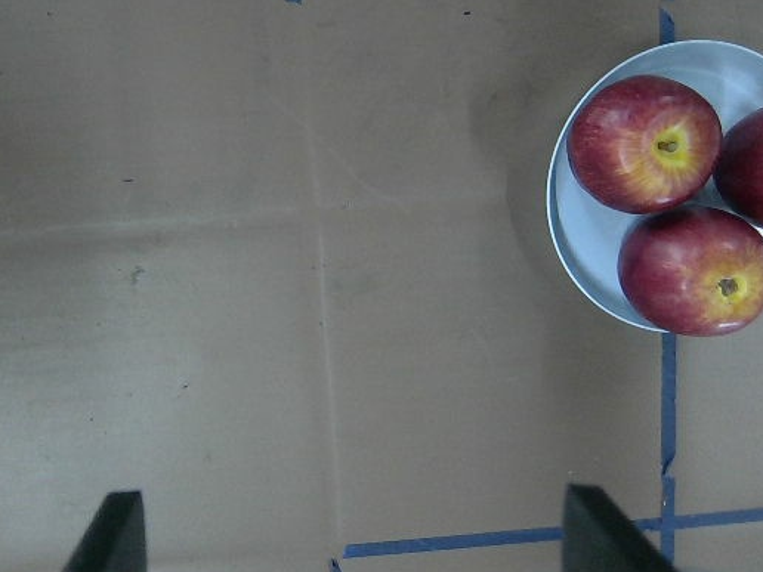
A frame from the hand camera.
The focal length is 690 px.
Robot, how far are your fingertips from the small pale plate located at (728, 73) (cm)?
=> 40.9 centimeters
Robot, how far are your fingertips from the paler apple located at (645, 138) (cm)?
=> 30.0 centimeters
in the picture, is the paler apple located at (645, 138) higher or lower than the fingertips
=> higher
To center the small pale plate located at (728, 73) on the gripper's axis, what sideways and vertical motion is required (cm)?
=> right 25.4 centimeters; up 14.6 centimeters
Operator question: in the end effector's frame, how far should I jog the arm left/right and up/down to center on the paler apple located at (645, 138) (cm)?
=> right 17.3 centimeters; up 10.1 centimeters
